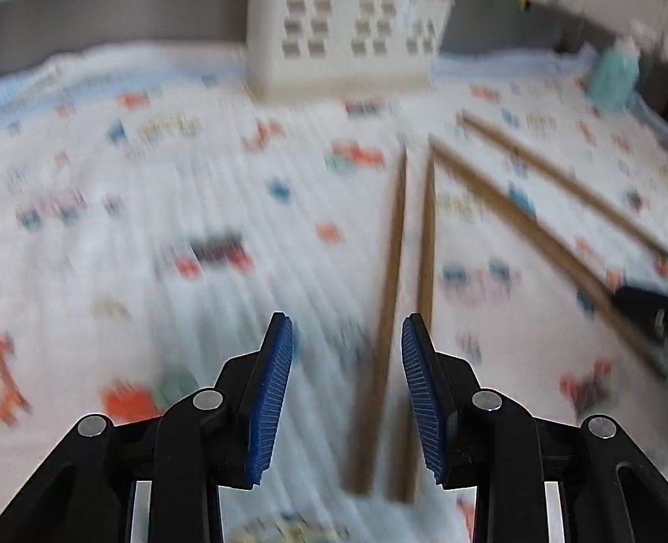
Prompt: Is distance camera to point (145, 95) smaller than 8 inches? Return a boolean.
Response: False

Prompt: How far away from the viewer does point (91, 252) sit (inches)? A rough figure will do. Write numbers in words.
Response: Eight inches

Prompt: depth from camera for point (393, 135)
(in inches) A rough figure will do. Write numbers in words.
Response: Twelve inches

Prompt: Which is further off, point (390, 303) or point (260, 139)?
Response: Point (260, 139)

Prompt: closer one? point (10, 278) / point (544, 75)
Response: Point (10, 278)

